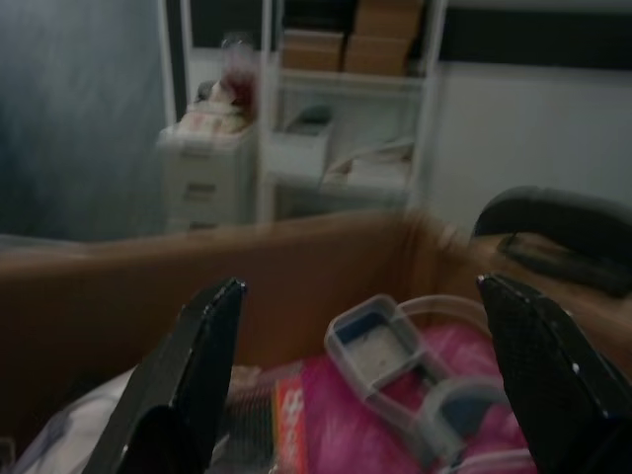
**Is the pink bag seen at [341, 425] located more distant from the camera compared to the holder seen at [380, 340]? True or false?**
False.

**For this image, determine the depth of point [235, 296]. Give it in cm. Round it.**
10 centimeters.

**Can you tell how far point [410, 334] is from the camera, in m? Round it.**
0.26 meters.

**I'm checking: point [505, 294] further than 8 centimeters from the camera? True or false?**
True.

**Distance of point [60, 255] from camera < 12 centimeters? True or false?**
False.

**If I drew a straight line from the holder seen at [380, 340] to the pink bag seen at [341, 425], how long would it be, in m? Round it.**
0.06 meters.

